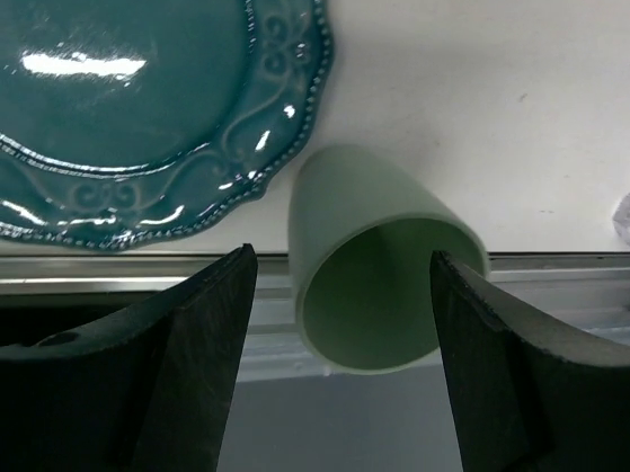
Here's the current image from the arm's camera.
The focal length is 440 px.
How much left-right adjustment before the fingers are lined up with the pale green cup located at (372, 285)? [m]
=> My estimate is 0.012 metres to the right.
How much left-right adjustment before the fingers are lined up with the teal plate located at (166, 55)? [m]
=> My estimate is 0.083 metres to the left.
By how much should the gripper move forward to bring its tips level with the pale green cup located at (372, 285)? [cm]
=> 2.8 centimetres or so.
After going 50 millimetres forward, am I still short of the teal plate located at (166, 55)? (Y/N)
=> Y
